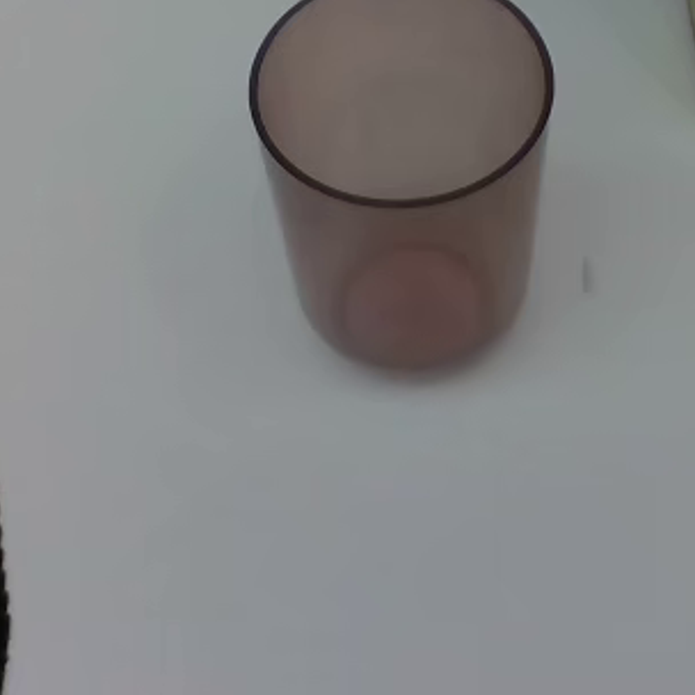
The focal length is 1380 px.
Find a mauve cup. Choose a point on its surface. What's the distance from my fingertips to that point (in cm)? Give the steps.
Where the fingertips would meet: at (444, 492), depth ≈ 12.4 cm
Mauve cup: at (405, 83), depth ≈ 36.3 cm
Ahead = object depth - fingertip depth = 36.3 - 12.4 = 23.9 cm
Right of the fingertips ≈ -0.3 cm
Down from the fingertips ≈ -4.9 cm
Straight-line distance = √(ahead² + right² + down²) = √(23.9² + (-0.3)² + (-4.9)²) = 24.4 cm
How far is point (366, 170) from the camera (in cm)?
36.6
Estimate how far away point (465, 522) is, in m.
0.36
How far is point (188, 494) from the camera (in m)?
0.37
